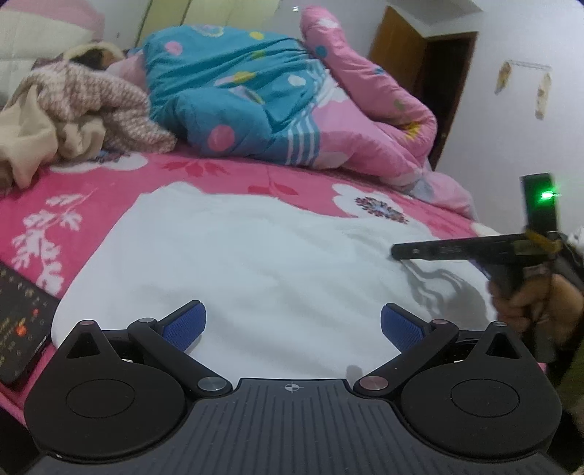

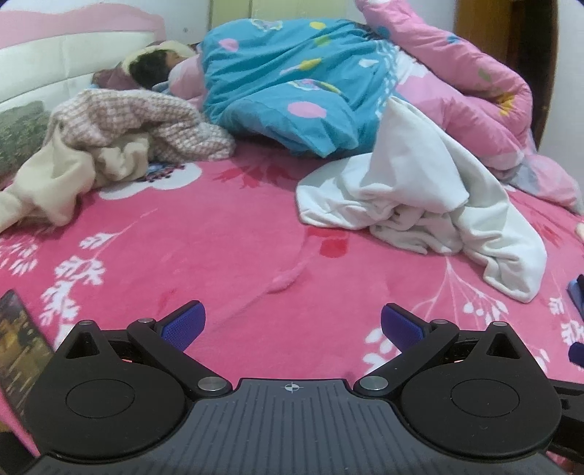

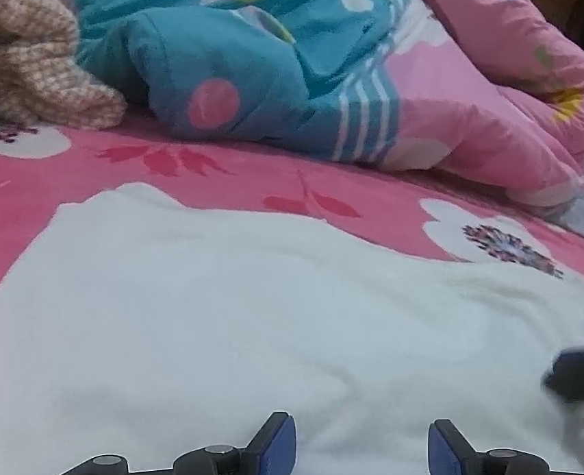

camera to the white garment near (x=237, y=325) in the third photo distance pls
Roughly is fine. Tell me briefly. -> Depth: 21 cm.
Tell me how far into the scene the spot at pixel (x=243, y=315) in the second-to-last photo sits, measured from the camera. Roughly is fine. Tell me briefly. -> 21 cm.
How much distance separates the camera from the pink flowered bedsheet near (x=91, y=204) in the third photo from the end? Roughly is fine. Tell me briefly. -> 24 cm or so.
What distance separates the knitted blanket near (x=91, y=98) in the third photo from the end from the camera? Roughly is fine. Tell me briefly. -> Maybe 31 cm.
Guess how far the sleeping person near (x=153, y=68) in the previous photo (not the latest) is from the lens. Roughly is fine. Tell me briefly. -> Maybe 75 cm.
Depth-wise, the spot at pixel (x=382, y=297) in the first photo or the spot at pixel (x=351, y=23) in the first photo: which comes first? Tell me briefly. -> The spot at pixel (x=382, y=297) in the first photo is closer.
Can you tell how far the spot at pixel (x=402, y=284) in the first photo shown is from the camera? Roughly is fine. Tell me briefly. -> I'd estimate 24 cm.
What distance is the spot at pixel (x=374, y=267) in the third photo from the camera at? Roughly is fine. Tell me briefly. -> 32 cm or so.
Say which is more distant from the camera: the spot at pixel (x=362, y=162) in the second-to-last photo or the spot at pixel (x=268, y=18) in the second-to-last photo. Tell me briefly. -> The spot at pixel (x=268, y=18) in the second-to-last photo, I'd say.
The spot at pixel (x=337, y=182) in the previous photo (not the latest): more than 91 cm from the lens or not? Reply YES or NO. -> NO.
